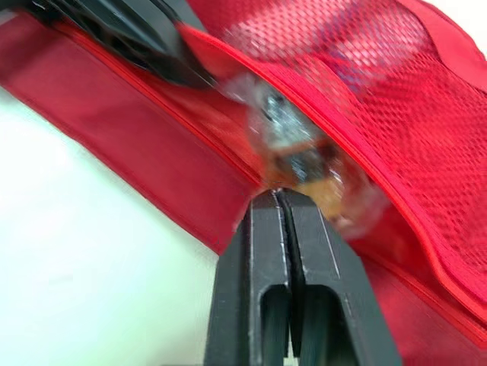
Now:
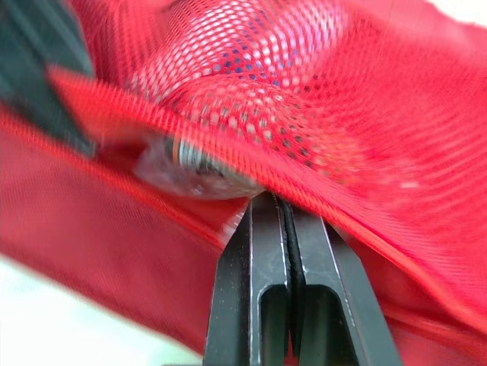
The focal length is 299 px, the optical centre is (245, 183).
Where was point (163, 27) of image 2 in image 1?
out of view
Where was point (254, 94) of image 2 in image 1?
moved
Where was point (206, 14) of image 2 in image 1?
out of view
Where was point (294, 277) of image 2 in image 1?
on the gripper
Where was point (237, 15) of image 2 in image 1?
out of view
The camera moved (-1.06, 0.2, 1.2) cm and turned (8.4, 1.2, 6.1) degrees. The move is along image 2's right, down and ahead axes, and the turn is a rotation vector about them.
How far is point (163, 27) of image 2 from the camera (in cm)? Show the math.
Match in image 1: out of view, so can't triangulate
Depth by eye ≈ 11.5 cm
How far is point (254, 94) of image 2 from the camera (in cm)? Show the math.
Match in image 1: it moved, so can't triangulate
Depth by eye ≈ 9.8 cm
